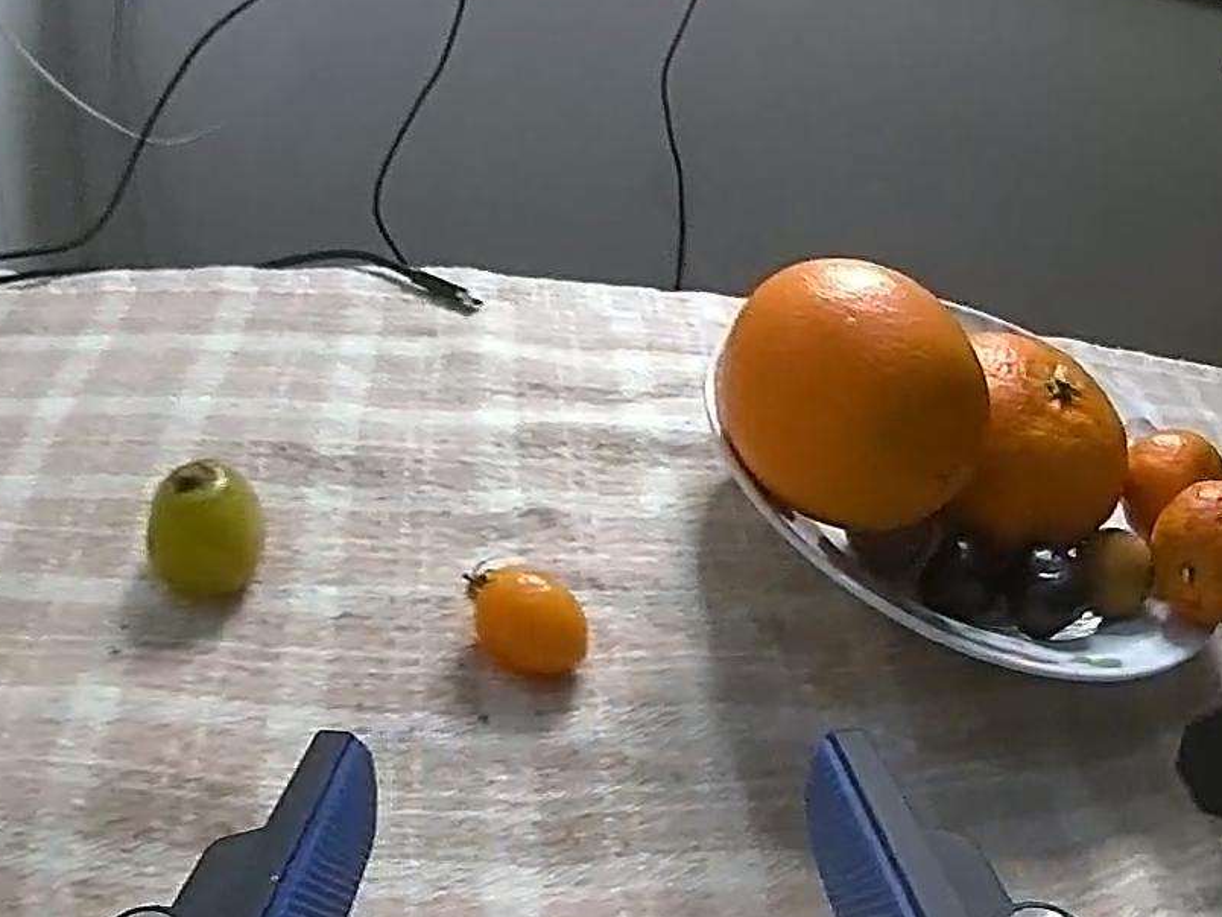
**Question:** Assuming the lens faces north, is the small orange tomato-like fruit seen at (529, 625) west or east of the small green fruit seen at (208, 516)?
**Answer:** east

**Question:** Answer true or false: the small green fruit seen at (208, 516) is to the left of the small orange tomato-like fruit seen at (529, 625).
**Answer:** true

